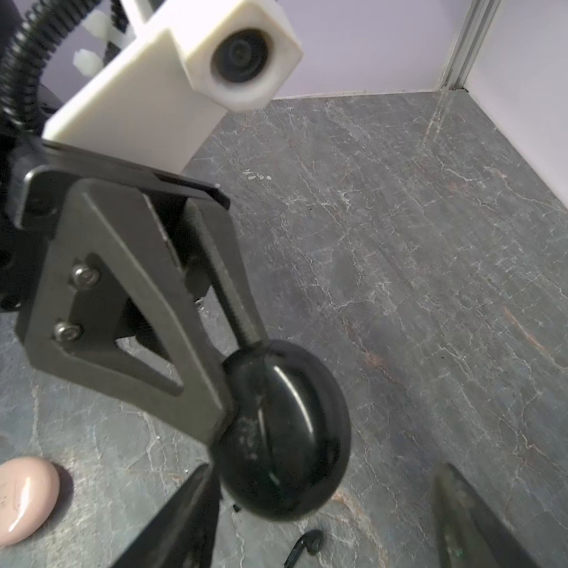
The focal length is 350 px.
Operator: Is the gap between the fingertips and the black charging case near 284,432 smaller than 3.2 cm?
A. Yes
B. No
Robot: A
